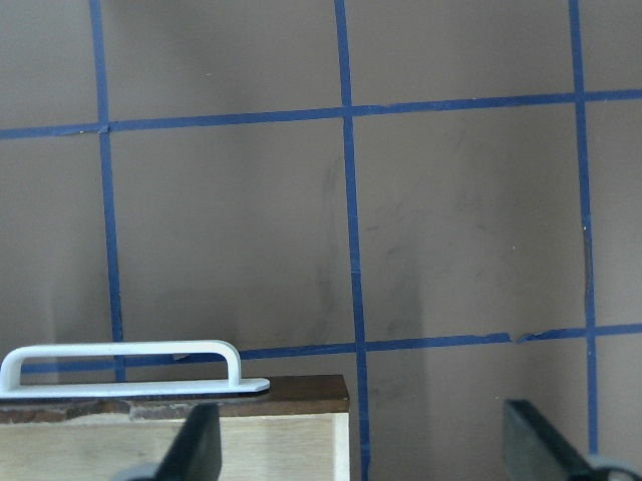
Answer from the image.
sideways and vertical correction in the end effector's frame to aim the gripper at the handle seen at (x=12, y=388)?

9.1 inches to the left, 2.4 inches down

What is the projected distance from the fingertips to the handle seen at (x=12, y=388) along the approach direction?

6.3 inches

